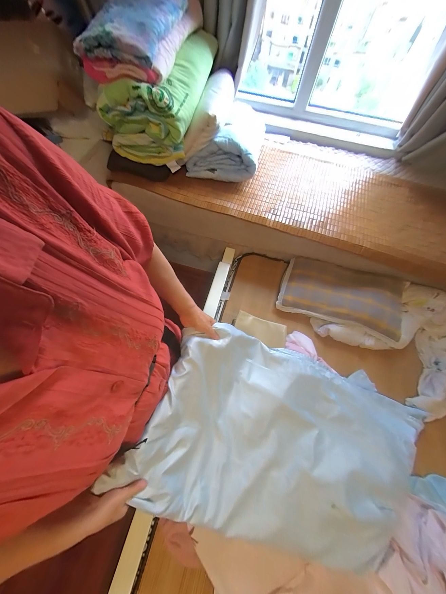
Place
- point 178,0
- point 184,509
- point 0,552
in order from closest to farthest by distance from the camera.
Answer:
point 0,552 → point 184,509 → point 178,0

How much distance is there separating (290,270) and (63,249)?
95.4 centimetres

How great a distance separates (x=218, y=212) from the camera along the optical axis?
890mm

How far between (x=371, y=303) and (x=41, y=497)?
104.7 centimetres

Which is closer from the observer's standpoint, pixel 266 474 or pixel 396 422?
pixel 266 474

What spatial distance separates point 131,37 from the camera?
0.615 meters

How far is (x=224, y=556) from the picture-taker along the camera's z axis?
57.8cm

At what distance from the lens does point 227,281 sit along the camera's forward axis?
1023 mm

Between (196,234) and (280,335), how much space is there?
0.641m

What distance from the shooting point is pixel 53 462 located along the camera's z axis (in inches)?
7.63

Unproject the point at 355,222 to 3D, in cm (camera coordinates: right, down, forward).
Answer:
(57.3, -32.3, 87.8)

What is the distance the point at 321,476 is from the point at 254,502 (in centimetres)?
21.0

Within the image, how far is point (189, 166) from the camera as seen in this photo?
957mm

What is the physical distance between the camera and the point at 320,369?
2.401 ft

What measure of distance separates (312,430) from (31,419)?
2.334 ft

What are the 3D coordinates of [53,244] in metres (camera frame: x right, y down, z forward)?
(-0.157, -0.049, 0.188)

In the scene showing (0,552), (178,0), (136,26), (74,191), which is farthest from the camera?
(178,0)

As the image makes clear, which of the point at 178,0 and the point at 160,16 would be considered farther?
the point at 178,0

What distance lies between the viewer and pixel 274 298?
3.213 feet

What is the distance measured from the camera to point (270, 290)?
1.003 m

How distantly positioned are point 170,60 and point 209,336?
96.8 cm

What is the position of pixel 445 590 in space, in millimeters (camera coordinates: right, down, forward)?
(589, 777, 538)
